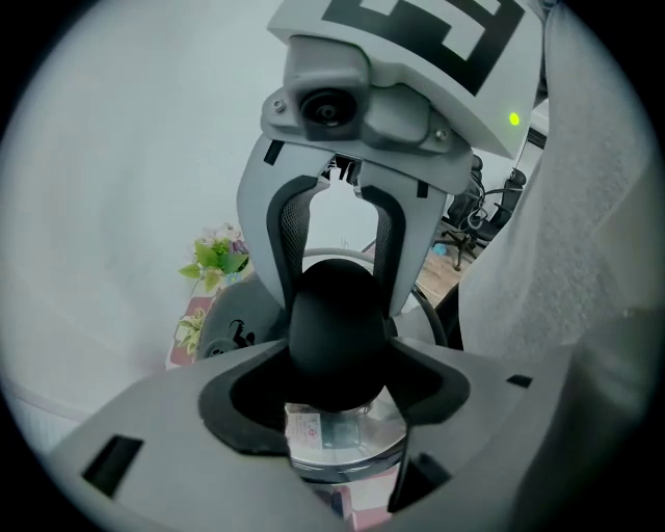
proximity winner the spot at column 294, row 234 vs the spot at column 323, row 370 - the spot at column 323, row 370
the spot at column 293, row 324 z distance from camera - 0.091 m
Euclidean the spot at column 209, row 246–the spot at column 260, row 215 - 0.263 m
